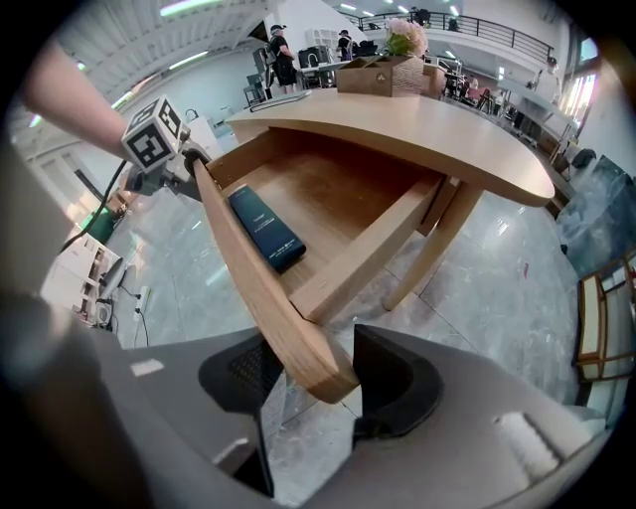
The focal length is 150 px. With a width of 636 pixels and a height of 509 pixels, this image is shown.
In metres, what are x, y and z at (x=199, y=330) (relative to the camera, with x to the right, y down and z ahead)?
(-0.498, 0.320, 0.473)

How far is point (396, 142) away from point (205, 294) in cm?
77.1

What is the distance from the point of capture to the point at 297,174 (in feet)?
0.851

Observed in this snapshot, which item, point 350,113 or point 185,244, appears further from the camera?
point 185,244

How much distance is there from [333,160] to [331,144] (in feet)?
0.236

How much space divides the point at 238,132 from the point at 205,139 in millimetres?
2928

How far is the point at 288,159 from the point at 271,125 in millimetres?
88

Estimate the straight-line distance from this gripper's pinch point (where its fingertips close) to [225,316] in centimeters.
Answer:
56.5

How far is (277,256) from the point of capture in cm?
15.4

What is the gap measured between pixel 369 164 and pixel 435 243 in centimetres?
17.2

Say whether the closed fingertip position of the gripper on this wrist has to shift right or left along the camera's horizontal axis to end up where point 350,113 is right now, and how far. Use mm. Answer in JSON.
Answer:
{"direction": "right", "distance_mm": 43}

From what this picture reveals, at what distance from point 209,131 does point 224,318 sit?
3.316 metres

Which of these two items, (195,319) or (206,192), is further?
(195,319)

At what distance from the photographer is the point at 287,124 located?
6.97 inches

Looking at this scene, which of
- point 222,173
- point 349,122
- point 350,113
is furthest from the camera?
point 222,173

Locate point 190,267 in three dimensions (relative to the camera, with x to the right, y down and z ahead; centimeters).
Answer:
(-67.6, 8.0, 63.0)

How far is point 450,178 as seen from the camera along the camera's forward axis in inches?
4.53

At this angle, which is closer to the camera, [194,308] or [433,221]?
[433,221]

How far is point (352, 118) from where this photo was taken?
13.1 cm

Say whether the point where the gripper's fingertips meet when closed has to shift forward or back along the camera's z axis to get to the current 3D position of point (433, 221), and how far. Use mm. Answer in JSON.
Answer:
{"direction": "forward", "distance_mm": 60}

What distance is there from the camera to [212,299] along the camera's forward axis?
1.747 feet

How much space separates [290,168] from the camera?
272 mm

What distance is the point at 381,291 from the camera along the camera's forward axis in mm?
461

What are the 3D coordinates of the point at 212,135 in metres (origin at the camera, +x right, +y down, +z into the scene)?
(-2.022, -2.172, 1.996)

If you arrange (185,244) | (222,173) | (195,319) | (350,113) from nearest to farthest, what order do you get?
(350,113) < (222,173) < (195,319) < (185,244)

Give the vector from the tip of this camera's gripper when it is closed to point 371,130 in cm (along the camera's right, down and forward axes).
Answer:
(5.0, -15.8, -0.2)

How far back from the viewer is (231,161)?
253mm
